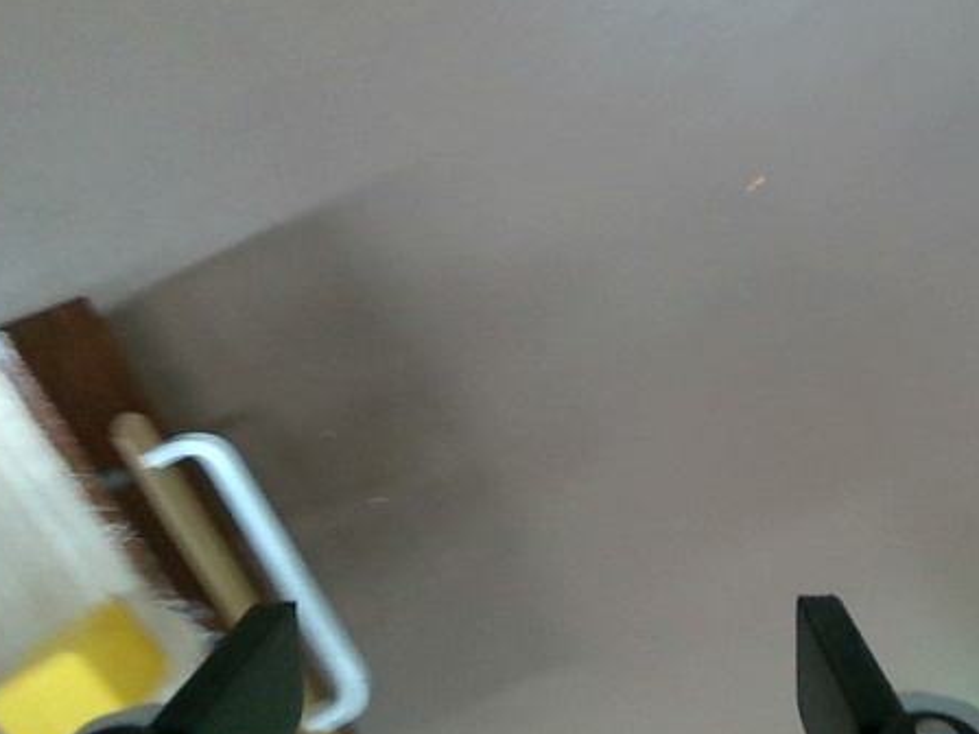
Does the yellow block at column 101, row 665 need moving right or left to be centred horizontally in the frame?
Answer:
right
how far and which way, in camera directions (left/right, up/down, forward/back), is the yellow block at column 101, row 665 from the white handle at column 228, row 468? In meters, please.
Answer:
0.058 left, 0.091 down, 0.003 back
